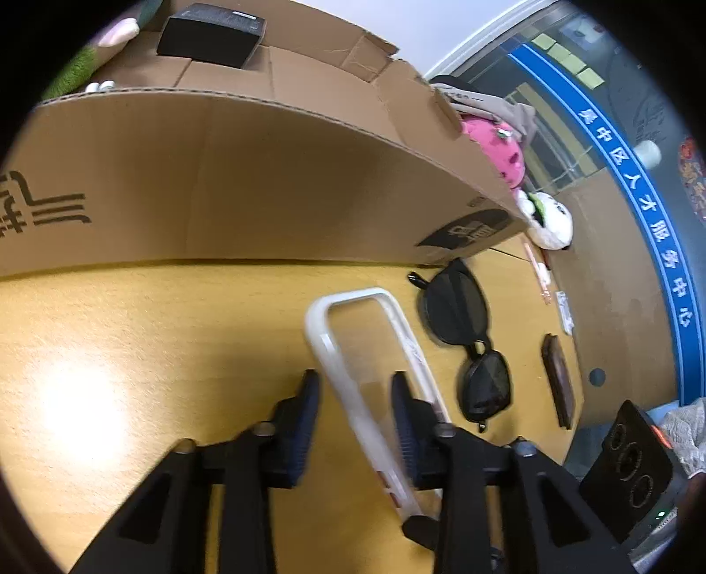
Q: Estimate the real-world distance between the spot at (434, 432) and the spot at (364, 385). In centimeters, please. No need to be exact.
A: 7 cm
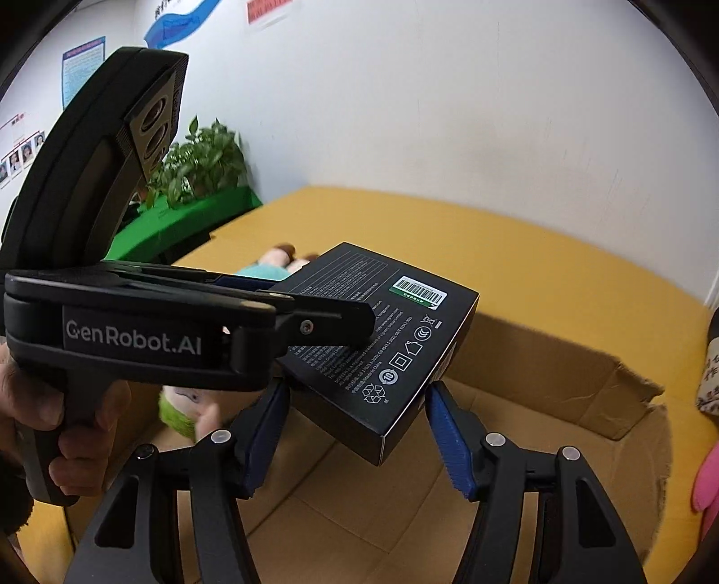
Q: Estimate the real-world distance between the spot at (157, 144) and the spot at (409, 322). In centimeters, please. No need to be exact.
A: 15 cm
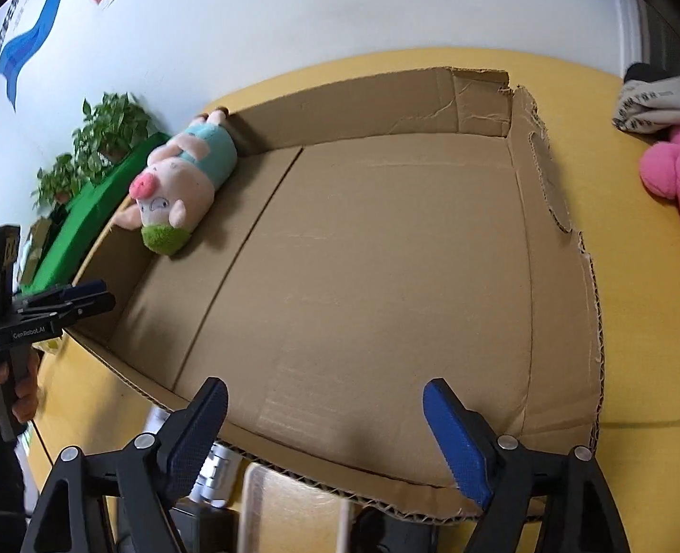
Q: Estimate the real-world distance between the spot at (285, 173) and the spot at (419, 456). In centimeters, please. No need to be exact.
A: 31 cm
